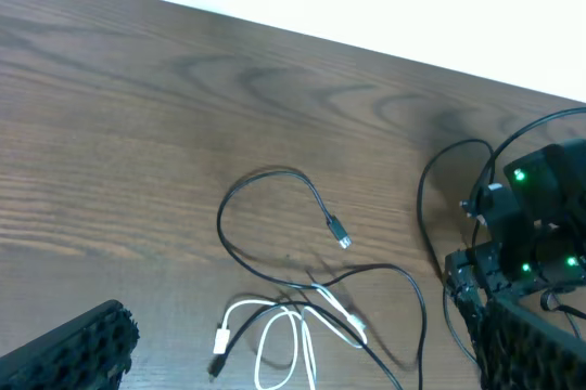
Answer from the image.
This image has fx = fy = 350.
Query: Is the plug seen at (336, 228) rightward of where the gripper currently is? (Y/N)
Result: Y.
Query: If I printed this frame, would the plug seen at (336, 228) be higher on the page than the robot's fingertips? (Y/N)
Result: Y.
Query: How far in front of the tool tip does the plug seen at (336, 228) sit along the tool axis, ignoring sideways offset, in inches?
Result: Still 13.1 inches.
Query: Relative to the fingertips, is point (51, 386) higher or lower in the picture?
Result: In the picture, point (51, 386) appears lower than the fingertips.
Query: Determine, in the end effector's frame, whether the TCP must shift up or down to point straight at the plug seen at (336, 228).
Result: Move down.
